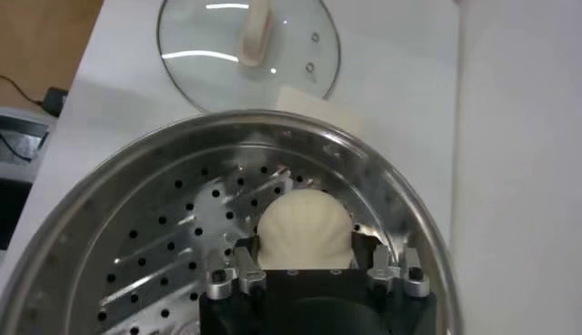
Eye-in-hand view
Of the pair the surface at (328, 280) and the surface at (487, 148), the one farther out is the surface at (487, 148).
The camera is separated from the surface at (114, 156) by 22.1 cm.
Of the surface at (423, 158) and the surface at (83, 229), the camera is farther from the surface at (423, 158).
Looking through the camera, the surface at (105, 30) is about 42.8 cm away.
